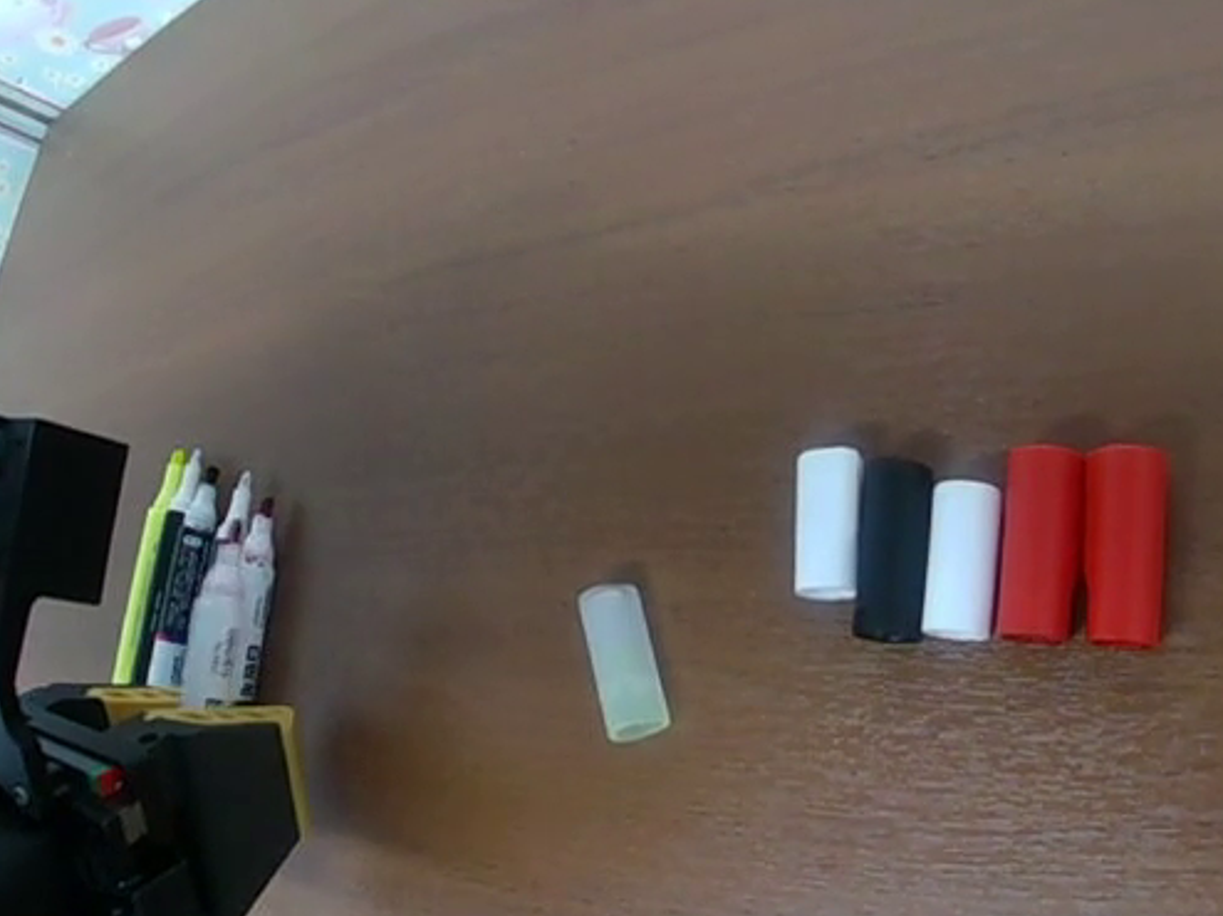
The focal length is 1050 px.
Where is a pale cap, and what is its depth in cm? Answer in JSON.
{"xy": [625, 662], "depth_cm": 25.1}
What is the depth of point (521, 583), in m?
0.290
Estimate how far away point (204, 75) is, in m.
0.530
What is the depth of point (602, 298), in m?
0.293
